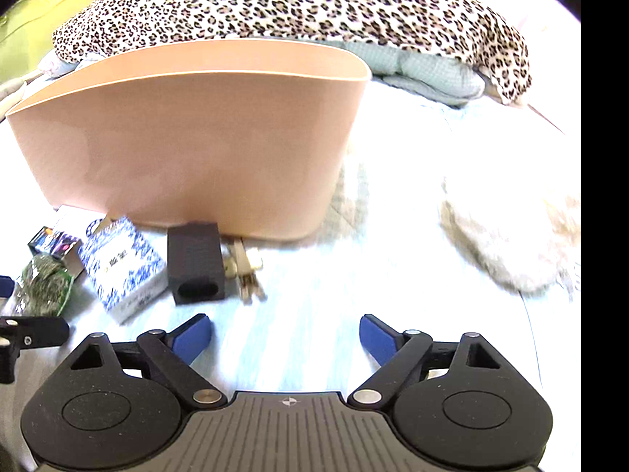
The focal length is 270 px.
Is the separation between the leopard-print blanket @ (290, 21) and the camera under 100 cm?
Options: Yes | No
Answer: Yes
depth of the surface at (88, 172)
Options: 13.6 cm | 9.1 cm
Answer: 13.6 cm
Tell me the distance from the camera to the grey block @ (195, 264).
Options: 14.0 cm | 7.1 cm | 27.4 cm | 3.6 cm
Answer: 14.0 cm
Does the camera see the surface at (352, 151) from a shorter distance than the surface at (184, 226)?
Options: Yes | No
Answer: No
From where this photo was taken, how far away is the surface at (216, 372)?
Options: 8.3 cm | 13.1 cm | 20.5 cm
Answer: 13.1 cm
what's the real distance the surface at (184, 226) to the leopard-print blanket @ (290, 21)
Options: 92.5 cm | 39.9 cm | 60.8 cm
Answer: 60.8 cm
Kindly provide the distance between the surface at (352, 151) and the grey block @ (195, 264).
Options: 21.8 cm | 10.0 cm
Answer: 21.8 cm
